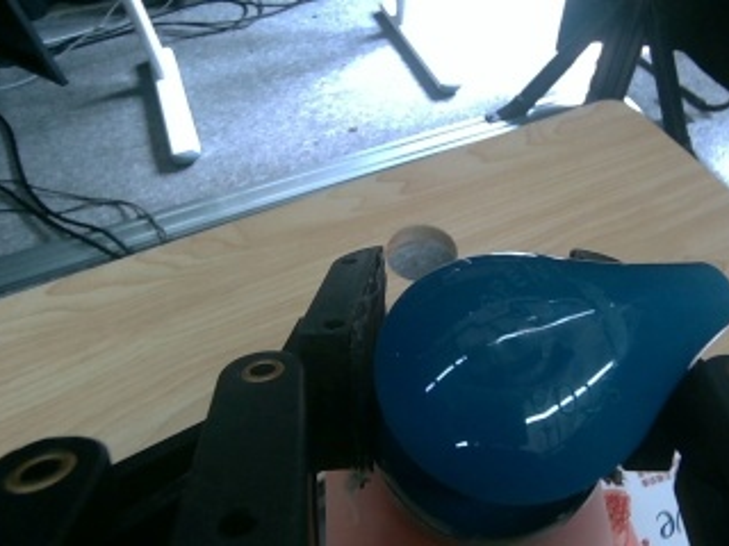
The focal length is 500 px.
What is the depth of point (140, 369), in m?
0.292
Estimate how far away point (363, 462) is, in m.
0.080
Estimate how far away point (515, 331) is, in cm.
7.5
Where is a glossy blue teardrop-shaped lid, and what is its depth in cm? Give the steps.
Position in the image: (538, 346)
Edges: (374, 372), (672, 388)
Span in the image = √((672 − 374)² + (388 − 372)²) = 298 px
Actual span ≈ 4.6 cm
Distance from the camera = focal length × actual span / span in the image = 500 × 4.6 / 298 = 7.7 cm
